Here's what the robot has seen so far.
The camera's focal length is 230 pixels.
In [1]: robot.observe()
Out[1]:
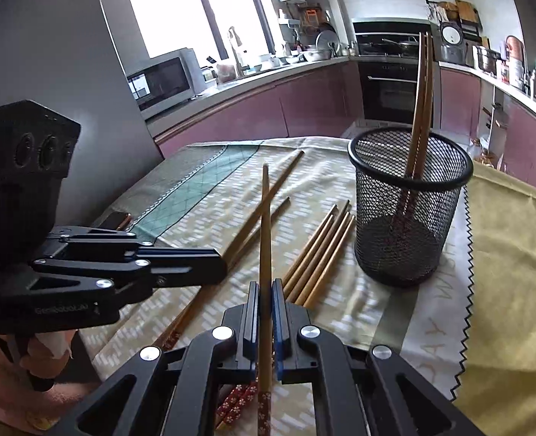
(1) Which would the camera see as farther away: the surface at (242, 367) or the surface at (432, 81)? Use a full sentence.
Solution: Between the surface at (242, 367) and the surface at (432, 81), the object deeper in the scene is the surface at (432, 81).
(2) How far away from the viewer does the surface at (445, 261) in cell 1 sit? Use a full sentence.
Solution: Judging by eye, the surface at (445, 261) in cell 1 is 15.8 cm from the camera.
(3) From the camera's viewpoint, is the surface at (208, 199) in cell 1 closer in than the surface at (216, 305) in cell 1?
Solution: Nope
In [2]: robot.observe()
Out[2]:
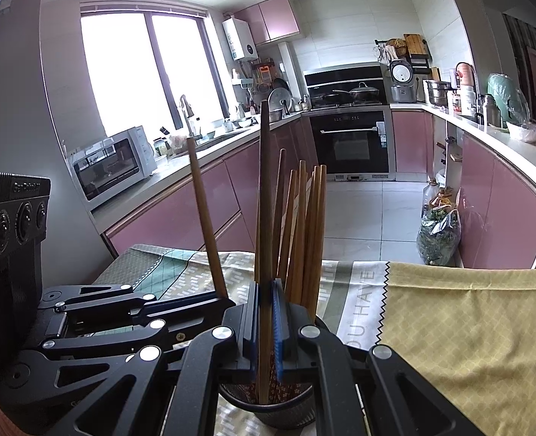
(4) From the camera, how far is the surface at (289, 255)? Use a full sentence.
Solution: From the viewpoint of this photo, the surface at (289, 255) is 16.5 cm away.
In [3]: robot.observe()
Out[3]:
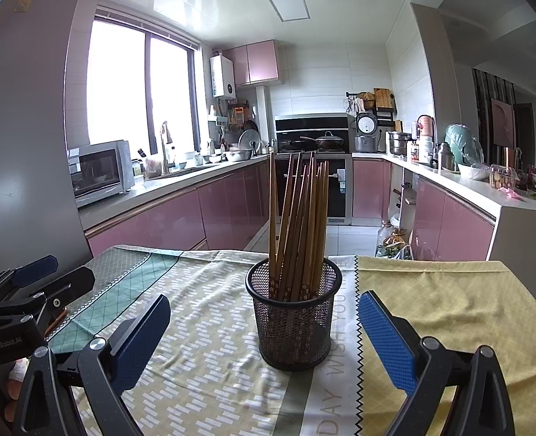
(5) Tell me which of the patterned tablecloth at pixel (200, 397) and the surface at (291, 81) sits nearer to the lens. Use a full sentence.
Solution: Out of the patterned tablecloth at pixel (200, 397) and the surface at (291, 81), closest to the camera is the patterned tablecloth at pixel (200, 397).
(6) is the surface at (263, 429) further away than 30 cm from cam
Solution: Nope
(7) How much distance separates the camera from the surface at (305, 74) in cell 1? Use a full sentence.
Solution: The distance between the lens and the surface at (305, 74) in cell 1 is 128.2 cm.
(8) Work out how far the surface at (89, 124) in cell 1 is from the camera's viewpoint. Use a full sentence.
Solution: Looking through the camera, the surface at (89, 124) in cell 1 is about 39.9 cm away.
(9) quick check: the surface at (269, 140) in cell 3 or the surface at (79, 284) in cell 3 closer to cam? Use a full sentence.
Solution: Between the surface at (269, 140) in cell 3 and the surface at (79, 284) in cell 3, the one more in the foreground is the surface at (79, 284) in cell 3.
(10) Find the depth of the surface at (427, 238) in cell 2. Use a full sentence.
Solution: Measured from the camera, the surface at (427, 238) in cell 2 is 105.6 cm away.
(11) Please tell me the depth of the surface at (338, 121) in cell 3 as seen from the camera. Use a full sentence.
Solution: From the lens, the surface at (338, 121) in cell 3 is about 252.8 cm away.
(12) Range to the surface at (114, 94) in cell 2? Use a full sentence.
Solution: The camera is separated from the surface at (114, 94) in cell 2 by 116.4 cm.
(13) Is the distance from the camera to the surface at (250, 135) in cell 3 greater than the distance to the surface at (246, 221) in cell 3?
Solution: Yep
